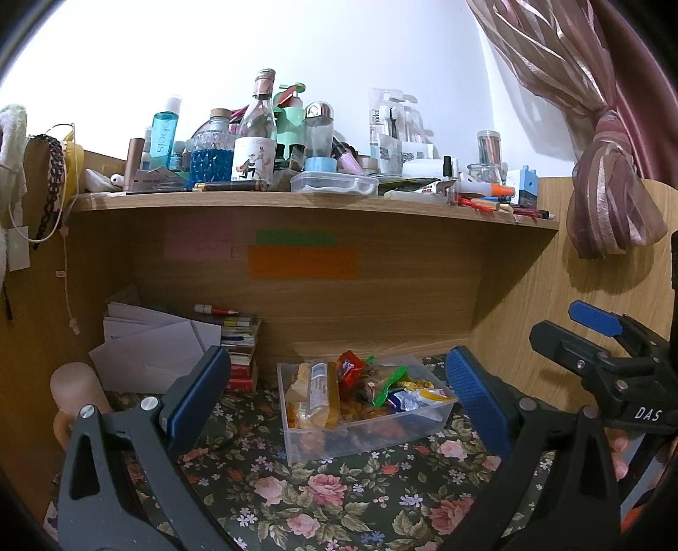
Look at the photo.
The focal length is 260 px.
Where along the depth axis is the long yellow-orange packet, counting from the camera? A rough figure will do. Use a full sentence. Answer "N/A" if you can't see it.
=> From the viewpoint of this photo, the long yellow-orange packet is 30 centimeters away.
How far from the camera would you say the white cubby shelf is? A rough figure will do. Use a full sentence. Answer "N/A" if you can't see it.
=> N/A
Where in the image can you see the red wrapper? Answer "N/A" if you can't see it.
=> 350,369
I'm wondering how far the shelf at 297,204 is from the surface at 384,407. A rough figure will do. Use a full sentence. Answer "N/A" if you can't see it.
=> The distance from the surface at 384,407 to the shelf at 297,204 is 30 centimeters.
